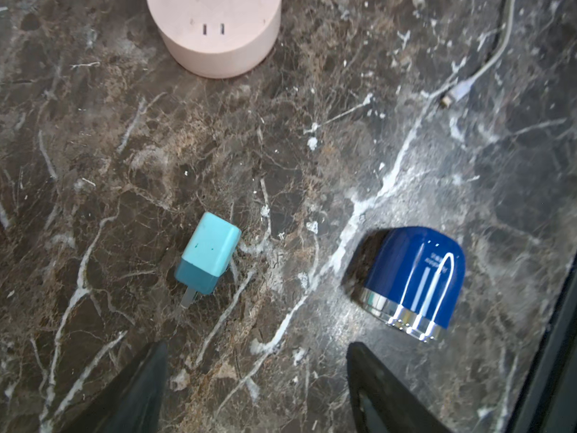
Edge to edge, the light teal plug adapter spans 3 centimeters.
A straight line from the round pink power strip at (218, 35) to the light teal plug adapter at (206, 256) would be 15 centimeters long.
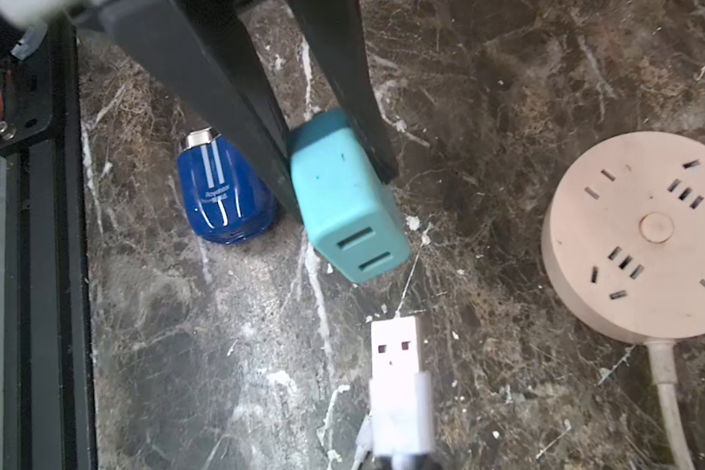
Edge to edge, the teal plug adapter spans 3 centimeters.
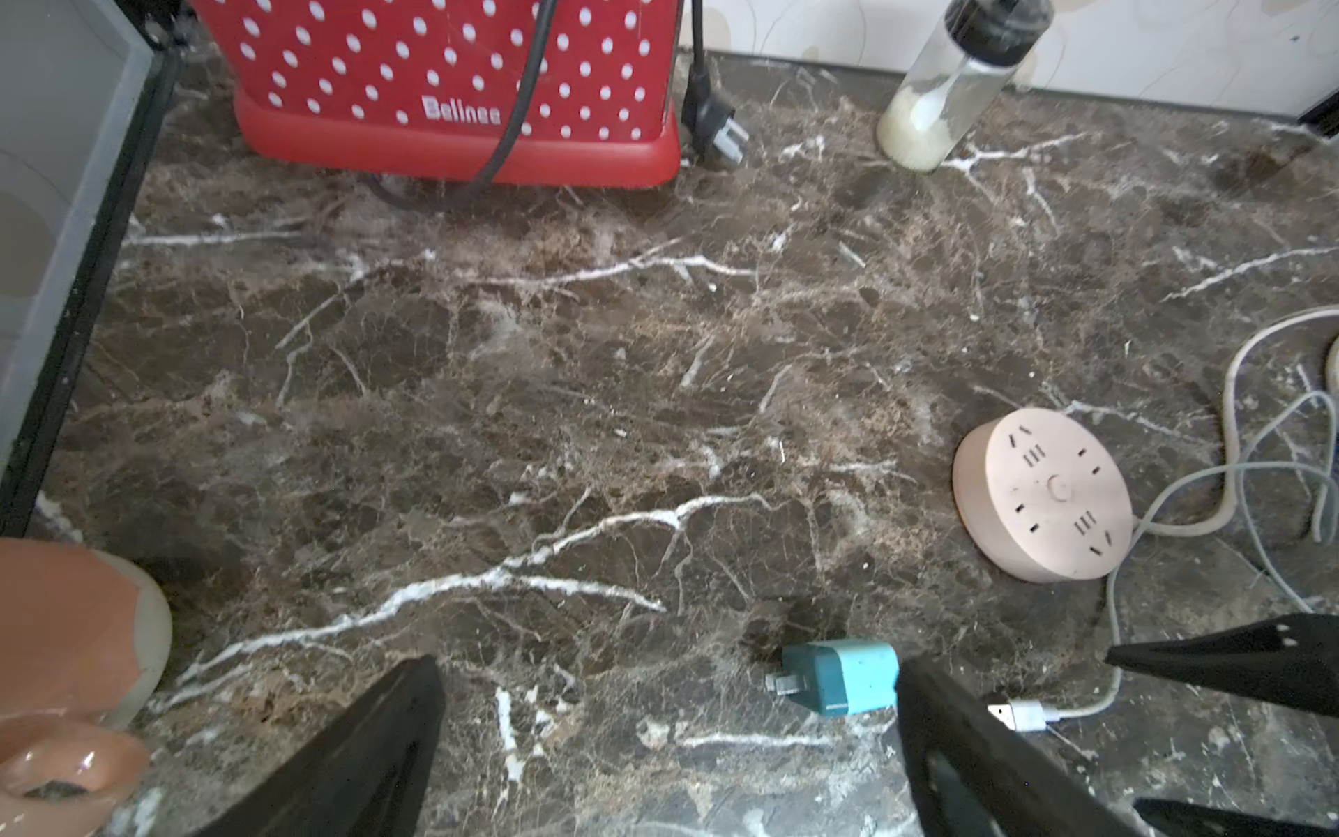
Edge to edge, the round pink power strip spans 11 centimeters.
